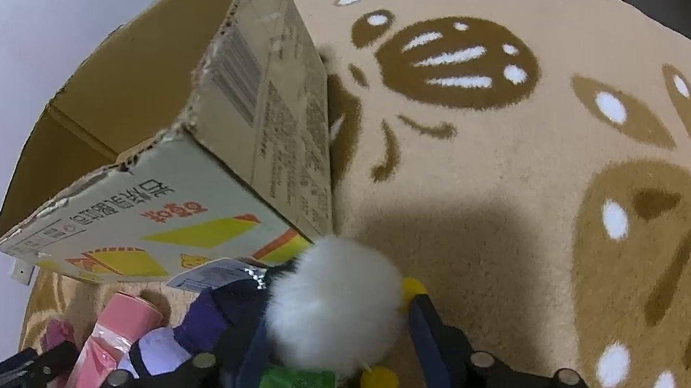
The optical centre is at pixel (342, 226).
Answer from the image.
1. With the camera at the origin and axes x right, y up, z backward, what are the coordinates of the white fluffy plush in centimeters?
-0.3, -3.3, -10.7
